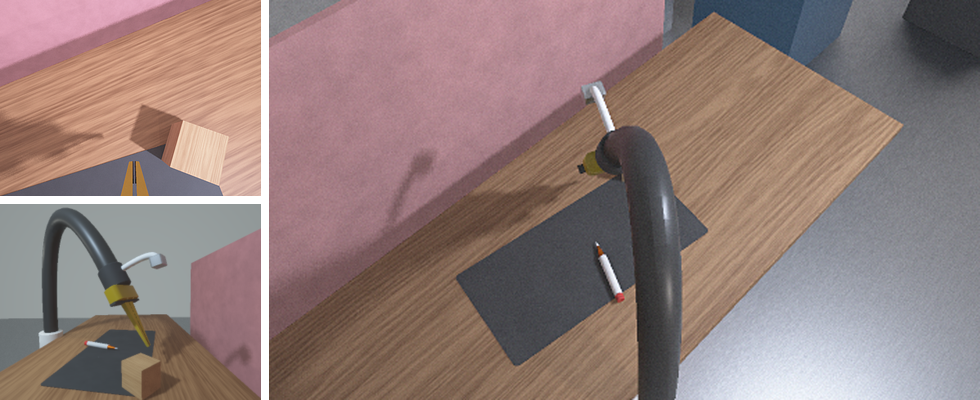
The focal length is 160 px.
- What's the distance to pixel (x=94, y=169) from the camera position in mm?
- Approximately 218 mm.
- Taking depth into account, what's the distance between pixel (x=11, y=87) and the cube near (x=196, y=151) in mm?
- Approximately 285 mm.
- Where along the depth axis is pixel (x=21, y=50), counting from the camera in mm?
- Approximately 429 mm.
- I'd like the distance from the camera to the cube near (x=196, y=151). Answer in mm.
- Approximately 172 mm.
- Pixel (x=11, y=87) or pixel (x=156, y=174), farther from camera?
- Pixel (x=11, y=87).
- Figure out whether pixel (x=139, y=1) or pixel (x=101, y=125) is nearer the camera.
- Pixel (x=101, y=125).
- From this vantage point, how far off is pixel (x=84, y=110) in mm?
- Approximately 240 mm.
